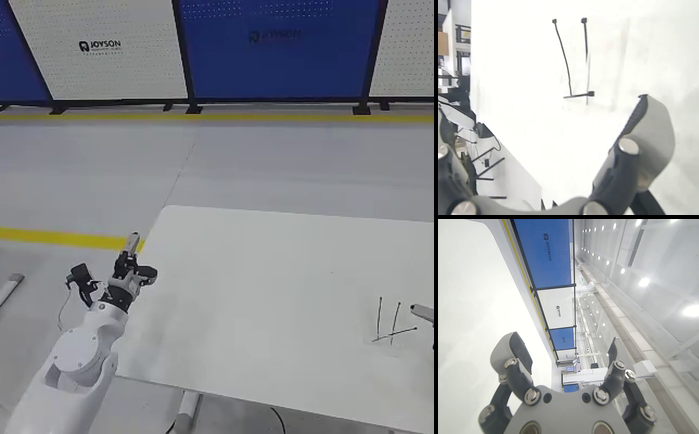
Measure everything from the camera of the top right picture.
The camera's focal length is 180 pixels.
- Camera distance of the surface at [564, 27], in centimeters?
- 23.4 cm
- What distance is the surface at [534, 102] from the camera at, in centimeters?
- 30.7 cm
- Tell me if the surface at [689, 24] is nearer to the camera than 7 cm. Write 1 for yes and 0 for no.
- 0
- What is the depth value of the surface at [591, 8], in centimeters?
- 19.9 cm
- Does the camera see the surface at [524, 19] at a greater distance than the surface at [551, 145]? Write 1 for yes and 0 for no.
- 1
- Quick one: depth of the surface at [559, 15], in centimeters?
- 24.0 cm
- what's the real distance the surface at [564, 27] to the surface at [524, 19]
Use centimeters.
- 12.8 cm
